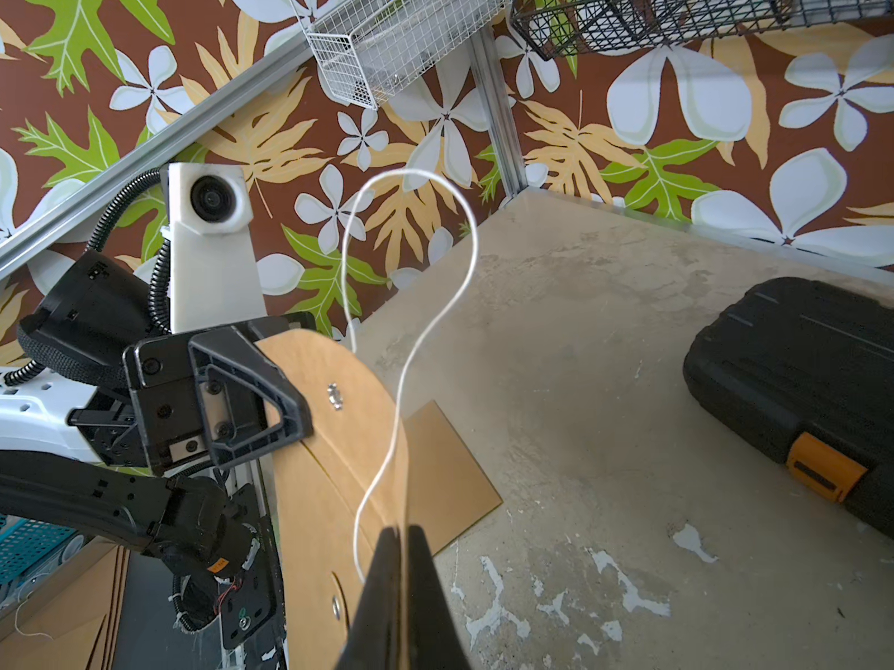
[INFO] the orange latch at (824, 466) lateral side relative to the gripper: Right
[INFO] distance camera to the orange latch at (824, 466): 28cm
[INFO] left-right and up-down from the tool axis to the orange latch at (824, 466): Right: 32cm, down: 12cm
